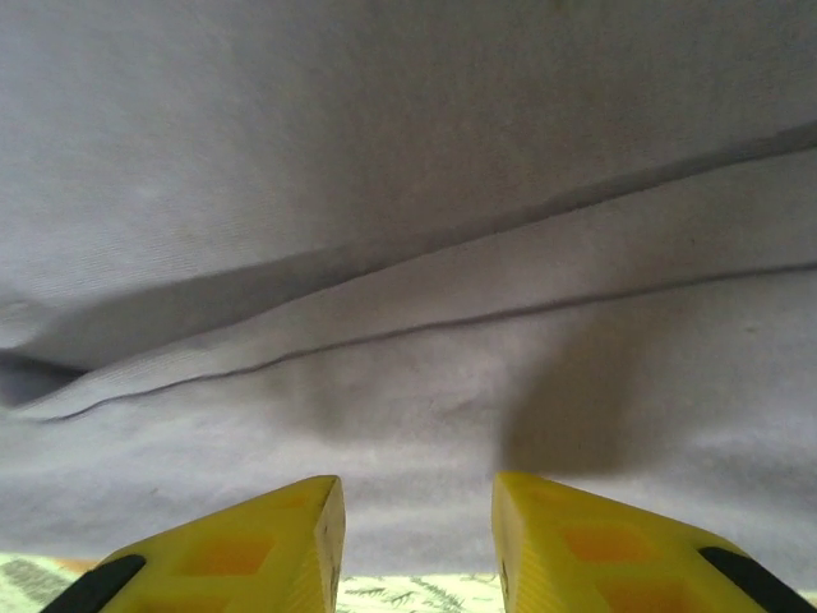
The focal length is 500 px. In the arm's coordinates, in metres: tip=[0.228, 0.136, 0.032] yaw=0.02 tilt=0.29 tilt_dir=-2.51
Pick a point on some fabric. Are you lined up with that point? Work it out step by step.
Fabric: pixel (566, 188)
Where the gripper would land: (435, 430)
Error right in the picture ≈ 0.019 m
Error up in the picture ≈ 0.054 m
Picture right, in the arm's axes = (cos(yaw), sin(yaw)) = (cos(0.02), sin(0.02)) = (1.000, 0.020)
Picture up, in the arm's axes = (-sin(yaw), cos(yaw)) = (-0.020, 1.000)
Move = error right · picture right + error up · picture up = 0.019 · (1.000, 0.020) + 0.054 · (-0.020, 1.000) = (0.018, 0.054) m
Goal = tip + move = (0.228, 0.136) + (0.018, 0.054) = (0.246, 0.190) m
Distance to move = √(0.018² + 0.054²) = 0.057 m
Lined up (within 0.02 m)? 0.057 ≥ 0.02, so no
